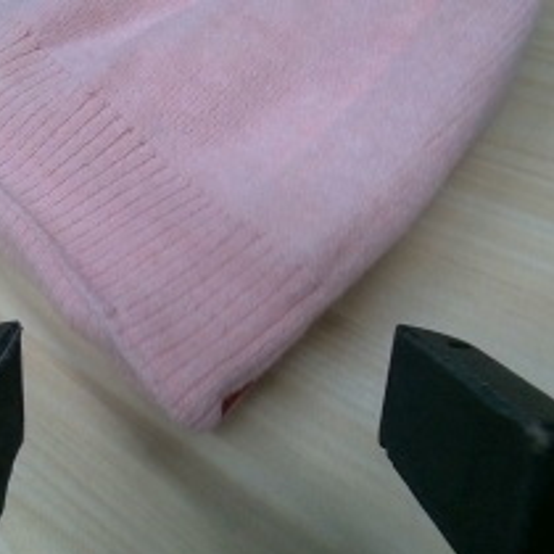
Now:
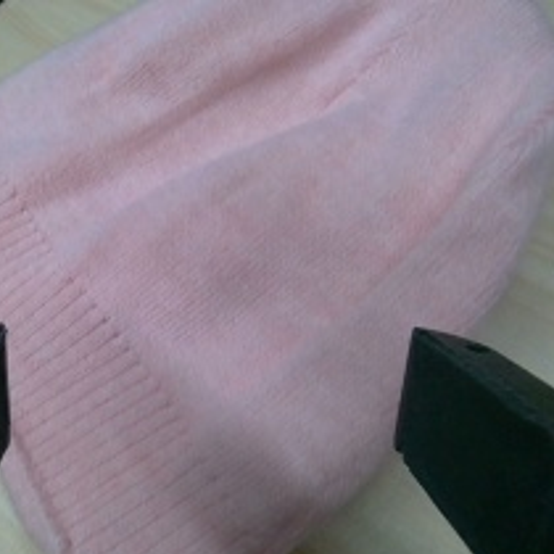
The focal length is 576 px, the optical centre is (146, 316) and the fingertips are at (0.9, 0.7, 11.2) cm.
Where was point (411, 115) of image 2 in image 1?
out of view
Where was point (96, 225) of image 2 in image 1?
[114, 48]
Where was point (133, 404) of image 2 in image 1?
[165, 198]
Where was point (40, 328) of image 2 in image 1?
[65, 143]
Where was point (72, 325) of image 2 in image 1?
[97, 136]
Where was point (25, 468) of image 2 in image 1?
[60, 257]
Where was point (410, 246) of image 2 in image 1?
[428, 19]
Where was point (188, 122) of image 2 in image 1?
out of view
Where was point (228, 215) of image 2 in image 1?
[246, 20]
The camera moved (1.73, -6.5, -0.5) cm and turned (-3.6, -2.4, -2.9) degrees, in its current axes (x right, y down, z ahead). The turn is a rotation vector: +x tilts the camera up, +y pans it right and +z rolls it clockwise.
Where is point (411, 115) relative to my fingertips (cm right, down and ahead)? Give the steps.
In image 1: out of view, so can't triangulate
Depth by eye ≈ 16.1 cm
Right of the camera = (x − centre x) × depth ÷ focal length = (411 − 146) × 16.1 ÷ 576 = 7.4 cm
Down from the camera = (y − centre y) × depth ÷ focal length = (115 − 316) × 16.1 ÷ 576 = -5.6 cm
Offset = (right, down, depth) − fingertips = (7.4, -5.6, 16.1) − (0.9, 0.7, 11.2) = (6.5, -6.3, 4.9) cm
Would closing now pinch that exact spot? no
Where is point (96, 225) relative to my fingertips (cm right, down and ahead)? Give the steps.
In image 1: (114, 48)
Lens distortion: small
Corrected for the turn = (114, 48) rotated by (3.6, 2.4, 2.9) degrees = (152, 2)
Disparity in y = 2 − 225 = -223 px
Pixels from centre = 2 − 316 = -314 px
Depth = (focal length × move down − pixels from centre × move ahead) ÷ disparity = (576 × (-6.5) − (-314) × (-0.5)) ÷ (-223) = (-3744 − 157) ÷ (-223) = -3901 ÷ (-223) = 17.5 cm
Right of the camera = (x − centre x) × depth ÷ focal length = (96 − 146) × 17.5 ÷ 576 = -1.5 cm
Down from the camera = (y − centre y) × depth ÷ focal length = (225 − 316) × 17.5 ÷ 576 = -2.8 cm
Offset = (right, down, depth) − fingertips = (-1.5, -2.8, 17.5) − (0.9, 0.7, 11.2) = (-2.4, -3.5, 6.3) cm
Would closing now pinch that exact spot? no
